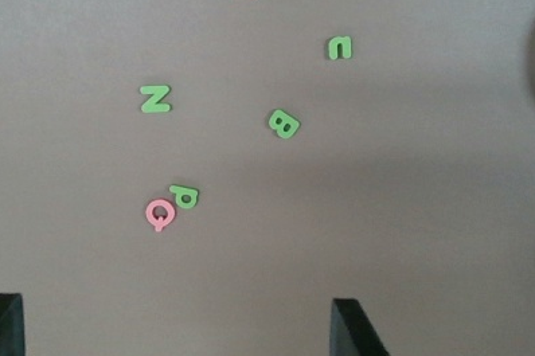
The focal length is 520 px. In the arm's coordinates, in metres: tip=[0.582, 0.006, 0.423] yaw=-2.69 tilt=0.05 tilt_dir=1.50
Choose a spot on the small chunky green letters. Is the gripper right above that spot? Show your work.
Small chunky green letters: pixel (156, 98)
Where the gripper would land: (212, 131)
Gap right in the picture ~ -0.061 m
Gap up in the picture ~ 0.040 m
Picture right, in the arm's axes = (cos(yaw), sin(yaw)) = (cos(-2.69), sin(-2.69)) = (-0.900, -0.436)
Picture up, in the arm's axes = (-sin(yaw), cos(yaw)) = (0.436, -0.900)
Move = gap right * picture right + gap up * picture up = -0.061 * (-0.900, -0.436) + 0.040 * (0.436, -0.900) = (0.072, -0.009) m
New position = tip + move = (0.582, 0.006) + (0.072, -0.009) = (0.654, -0.003) m
Distance to move = sqrt(0.072**2 + (-0.009)**2) = 0.073 m
Lined up (within 0.02 m)? 0.073 >= 0.02, so no
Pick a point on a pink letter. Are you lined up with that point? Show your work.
Pink letter: pixel (160, 214)
Where the gripper would land: (212, 131)
Gap right in the picture ~ -0.061 m
Gap up in the picture ~ -0.095 m
Picture right, in the arm's axes = (cos(yaw), sin(yaw)) = (cos(-2.69), sin(-2.69)) = (-0.900, -0.436)
Picture up, in the arm's axes = (-sin(yaw), cos(yaw)) = (0.436, -0.900)
Move = gap right * picture right + gap up * picture up = -0.061 * (-0.900, -0.436) + (-0.095) * (0.436, -0.900) = (0.013, 0.112) m
New position = tip + move = (0.582, 0.006) + (0.013, 0.112) = (0.595, 0.118) m
Distance to move = sqrt(0.013**2 + 0.112**2) = 0.113 m
Lined up (within 0.02 m)? 0.113 >= 0.02, so no
